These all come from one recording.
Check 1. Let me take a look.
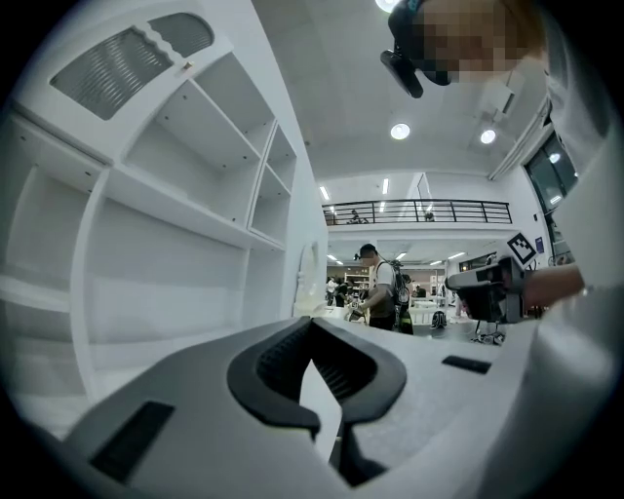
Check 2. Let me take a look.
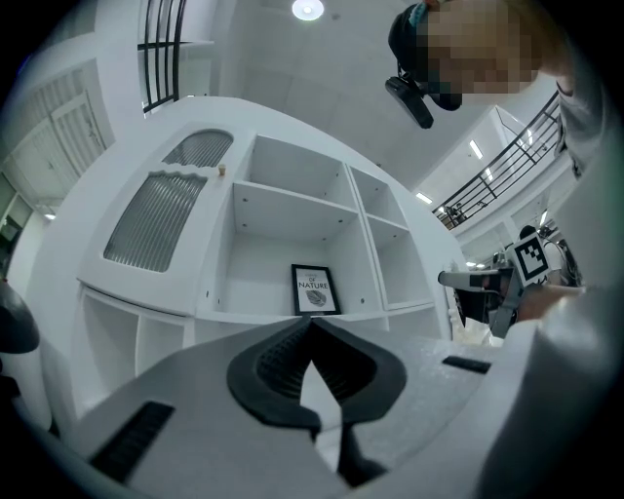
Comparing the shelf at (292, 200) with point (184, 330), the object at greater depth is the shelf at (292, 200).
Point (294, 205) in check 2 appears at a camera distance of 42 cm.
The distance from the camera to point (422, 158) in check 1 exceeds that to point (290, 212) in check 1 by 296 cm.
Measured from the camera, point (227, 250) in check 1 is 68 cm away.
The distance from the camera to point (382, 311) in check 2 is 33 cm.
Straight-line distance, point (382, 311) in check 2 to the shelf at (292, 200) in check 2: 38 cm.
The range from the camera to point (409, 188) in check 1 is 495 cm.
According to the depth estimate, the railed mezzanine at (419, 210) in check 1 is 392 cm from the camera.
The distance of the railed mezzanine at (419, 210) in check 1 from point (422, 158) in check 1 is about 184 cm.
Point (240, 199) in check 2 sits 38 cm from the camera.
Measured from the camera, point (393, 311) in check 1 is 132 cm away.
